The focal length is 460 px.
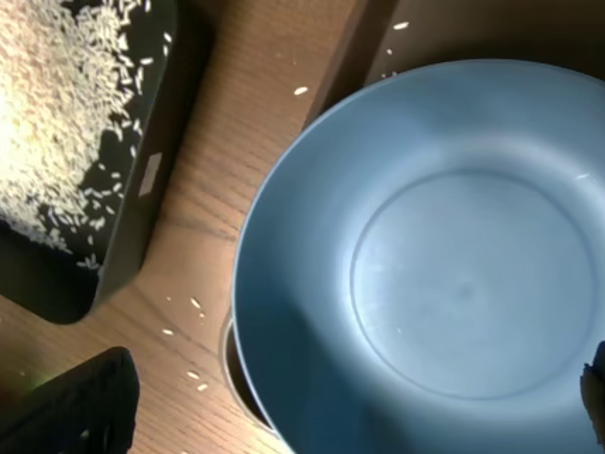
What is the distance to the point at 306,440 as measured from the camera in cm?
21.6

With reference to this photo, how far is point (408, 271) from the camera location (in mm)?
226

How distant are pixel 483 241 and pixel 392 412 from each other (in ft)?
0.332

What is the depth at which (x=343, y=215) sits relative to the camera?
0.227 m

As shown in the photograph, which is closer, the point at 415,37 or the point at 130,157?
the point at 415,37

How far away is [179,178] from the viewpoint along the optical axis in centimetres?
26.1

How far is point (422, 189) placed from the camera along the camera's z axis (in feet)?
0.708

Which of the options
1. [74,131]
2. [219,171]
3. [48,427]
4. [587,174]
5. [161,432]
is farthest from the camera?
[161,432]

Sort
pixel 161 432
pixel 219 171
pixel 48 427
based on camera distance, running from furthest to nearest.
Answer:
pixel 161 432, pixel 219 171, pixel 48 427

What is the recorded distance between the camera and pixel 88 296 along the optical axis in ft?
0.897

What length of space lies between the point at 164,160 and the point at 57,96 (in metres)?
0.082

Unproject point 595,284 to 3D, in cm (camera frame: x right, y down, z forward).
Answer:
(13.5, 2.6, 19.6)

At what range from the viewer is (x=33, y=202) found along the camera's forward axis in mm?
293

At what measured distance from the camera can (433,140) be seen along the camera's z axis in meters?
0.209

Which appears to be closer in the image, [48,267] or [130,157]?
[130,157]

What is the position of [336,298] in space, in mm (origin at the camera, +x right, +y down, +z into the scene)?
(19, 37, 241)

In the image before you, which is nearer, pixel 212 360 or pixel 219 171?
pixel 219 171

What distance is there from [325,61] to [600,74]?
0.407 ft

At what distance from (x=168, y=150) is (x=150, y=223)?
0.148 ft

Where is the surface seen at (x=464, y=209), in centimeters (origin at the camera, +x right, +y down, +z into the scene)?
(7.8, -0.8, 21.1)

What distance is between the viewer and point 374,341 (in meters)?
0.239

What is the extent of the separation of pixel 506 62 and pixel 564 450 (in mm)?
179

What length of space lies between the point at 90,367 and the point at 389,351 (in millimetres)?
176
